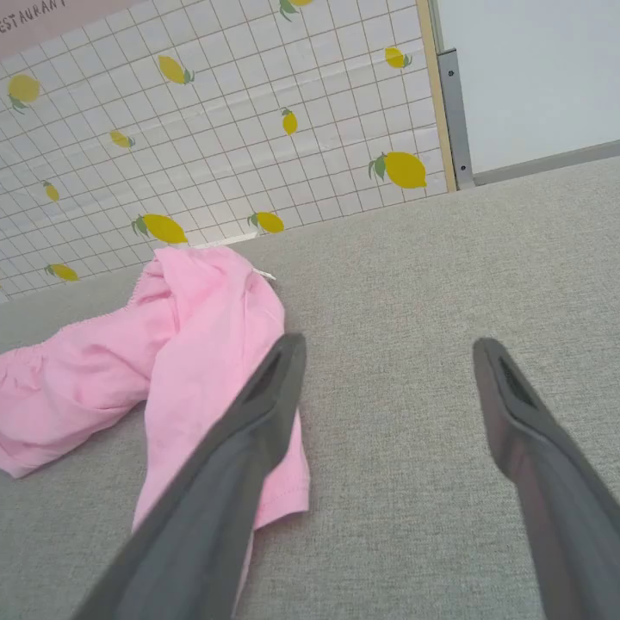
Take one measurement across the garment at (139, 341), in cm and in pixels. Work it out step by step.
True span ≈ 17.5 cm
Edge pixels: (47, 463), (210, 249)
Span in pixels = sqrt((210 - 47)^2 + (463 - 249)^2) = 269 px
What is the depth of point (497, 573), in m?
0.16
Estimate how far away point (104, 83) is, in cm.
80.5
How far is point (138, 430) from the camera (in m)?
0.27
